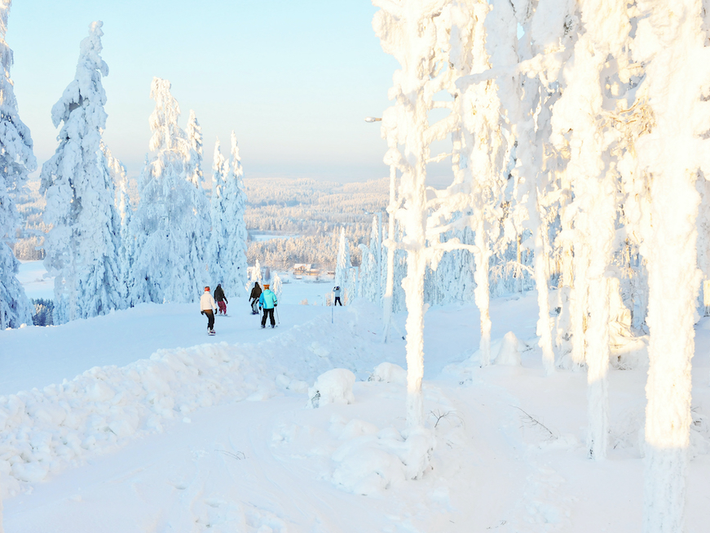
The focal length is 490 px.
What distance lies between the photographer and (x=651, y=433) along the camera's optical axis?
4.34 m

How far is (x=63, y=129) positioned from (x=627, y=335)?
21.7 m

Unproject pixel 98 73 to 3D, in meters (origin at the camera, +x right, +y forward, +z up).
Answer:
(-10.90, 20.58, 8.19)

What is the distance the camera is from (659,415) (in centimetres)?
428

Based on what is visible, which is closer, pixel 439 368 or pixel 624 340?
pixel 624 340

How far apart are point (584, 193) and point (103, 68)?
67.2ft

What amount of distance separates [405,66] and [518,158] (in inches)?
212

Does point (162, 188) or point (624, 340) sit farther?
point (162, 188)

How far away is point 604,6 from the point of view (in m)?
6.45

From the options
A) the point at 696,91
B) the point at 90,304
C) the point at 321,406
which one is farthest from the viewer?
the point at 90,304

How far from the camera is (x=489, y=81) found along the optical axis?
11.9 meters

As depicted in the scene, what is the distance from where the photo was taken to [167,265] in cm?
2830

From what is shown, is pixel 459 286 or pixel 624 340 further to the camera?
pixel 459 286

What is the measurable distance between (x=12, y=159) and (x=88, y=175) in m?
2.92

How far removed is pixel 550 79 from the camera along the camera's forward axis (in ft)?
25.8

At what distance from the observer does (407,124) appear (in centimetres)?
738

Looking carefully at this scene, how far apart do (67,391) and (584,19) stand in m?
9.16

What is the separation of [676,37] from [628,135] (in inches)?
52.9

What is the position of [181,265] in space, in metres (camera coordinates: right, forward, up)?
(-10.06, 28.28, 0.05)

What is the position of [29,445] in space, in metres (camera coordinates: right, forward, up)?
(-4.11, 6.11, -2.26)

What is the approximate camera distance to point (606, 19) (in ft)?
21.5

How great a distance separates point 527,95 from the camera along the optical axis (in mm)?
12011

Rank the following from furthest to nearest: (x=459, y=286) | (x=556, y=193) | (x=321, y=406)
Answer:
1. (x=459, y=286)
2. (x=556, y=193)
3. (x=321, y=406)
